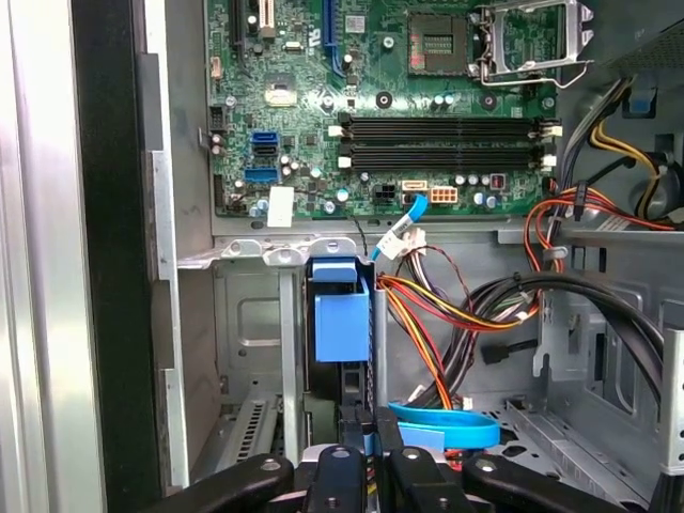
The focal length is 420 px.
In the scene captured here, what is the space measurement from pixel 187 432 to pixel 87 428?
33 mm

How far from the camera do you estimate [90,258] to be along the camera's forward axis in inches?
5.50

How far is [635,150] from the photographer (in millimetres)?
257

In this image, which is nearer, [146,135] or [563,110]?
[146,135]

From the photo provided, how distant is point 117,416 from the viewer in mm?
145

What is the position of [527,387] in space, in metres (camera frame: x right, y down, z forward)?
(0.148, 0.100, 0.336)

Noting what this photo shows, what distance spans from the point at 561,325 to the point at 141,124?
0.863ft

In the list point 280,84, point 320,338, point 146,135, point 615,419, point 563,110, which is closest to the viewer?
point 146,135

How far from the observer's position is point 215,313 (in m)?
0.314

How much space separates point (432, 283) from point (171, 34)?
0.216m

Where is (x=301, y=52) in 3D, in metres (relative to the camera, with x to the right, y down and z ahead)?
(-0.028, -0.144, 0.288)

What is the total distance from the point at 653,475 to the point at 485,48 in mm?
280

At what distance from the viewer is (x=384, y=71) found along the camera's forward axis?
0.293 meters

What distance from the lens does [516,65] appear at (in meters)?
0.297

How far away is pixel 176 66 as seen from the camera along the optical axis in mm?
233

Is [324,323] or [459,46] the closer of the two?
[324,323]

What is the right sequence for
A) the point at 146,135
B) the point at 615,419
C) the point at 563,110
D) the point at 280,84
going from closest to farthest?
the point at 146,135, the point at 615,419, the point at 280,84, the point at 563,110

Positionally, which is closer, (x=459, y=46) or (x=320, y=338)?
(x=320, y=338)

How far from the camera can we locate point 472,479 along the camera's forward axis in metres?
0.105

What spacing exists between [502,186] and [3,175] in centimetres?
27.7

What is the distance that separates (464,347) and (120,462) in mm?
196

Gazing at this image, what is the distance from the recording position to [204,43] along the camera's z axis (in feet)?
0.935

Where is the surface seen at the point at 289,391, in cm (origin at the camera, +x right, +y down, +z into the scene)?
(-2.1, 5.1, 16.7)
